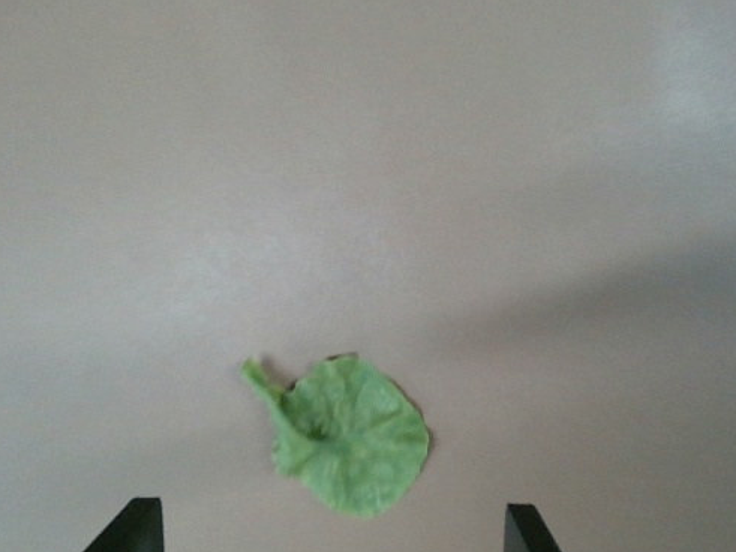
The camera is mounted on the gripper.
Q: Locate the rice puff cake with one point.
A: I can't see the rice puff cake here.
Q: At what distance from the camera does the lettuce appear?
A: About 40.4 cm from the camera.
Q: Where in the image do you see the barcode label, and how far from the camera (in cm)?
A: I don't see a barcode label.
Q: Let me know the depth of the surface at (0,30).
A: Close to 42.2 cm.
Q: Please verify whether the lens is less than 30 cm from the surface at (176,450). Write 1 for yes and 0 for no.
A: 0
